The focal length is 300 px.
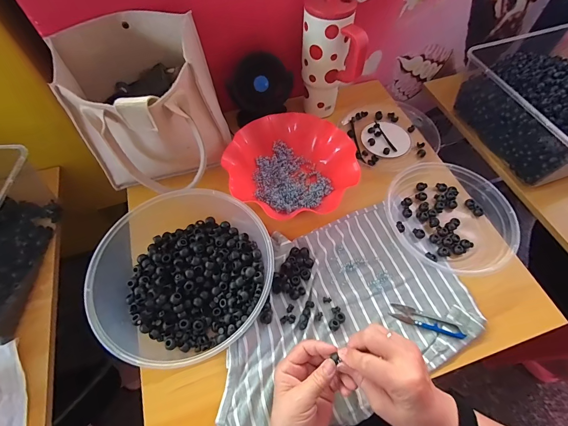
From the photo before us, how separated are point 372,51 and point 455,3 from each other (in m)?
0.186

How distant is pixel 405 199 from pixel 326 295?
0.222 meters

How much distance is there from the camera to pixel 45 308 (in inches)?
19.47

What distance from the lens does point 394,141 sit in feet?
2.001

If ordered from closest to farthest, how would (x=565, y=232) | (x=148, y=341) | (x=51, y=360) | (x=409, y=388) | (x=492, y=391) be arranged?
1. (x=409, y=388)
2. (x=148, y=341)
3. (x=51, y=360)
4. (x=565, y=232)
5. (x=492, y=391)

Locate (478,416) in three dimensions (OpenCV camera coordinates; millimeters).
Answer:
(212, 221, 325)

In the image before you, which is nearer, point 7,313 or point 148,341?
point 148,341

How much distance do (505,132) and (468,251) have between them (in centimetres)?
28.7

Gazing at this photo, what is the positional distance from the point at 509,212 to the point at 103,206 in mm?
1097

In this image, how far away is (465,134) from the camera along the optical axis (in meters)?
0.697

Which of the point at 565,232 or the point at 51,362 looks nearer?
the point at 51,362

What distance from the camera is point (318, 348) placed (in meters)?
0.364

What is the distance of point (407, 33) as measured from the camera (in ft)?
2.153

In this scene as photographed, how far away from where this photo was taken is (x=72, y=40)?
43.8cm

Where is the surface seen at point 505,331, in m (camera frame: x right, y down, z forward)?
(0.318, 0.170, 0.429)

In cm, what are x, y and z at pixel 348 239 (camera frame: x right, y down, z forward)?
(10.8, 4.5, 49.8)

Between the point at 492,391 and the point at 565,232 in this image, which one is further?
the point at 492,391

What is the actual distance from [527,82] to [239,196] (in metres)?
0.602

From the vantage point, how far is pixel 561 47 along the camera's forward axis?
2.316ft

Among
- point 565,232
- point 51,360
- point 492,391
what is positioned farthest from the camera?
point 492,391

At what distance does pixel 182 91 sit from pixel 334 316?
37.2 centimetres

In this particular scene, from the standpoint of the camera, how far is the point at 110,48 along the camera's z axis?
1.575 feet

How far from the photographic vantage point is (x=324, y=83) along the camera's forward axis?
57.6cm
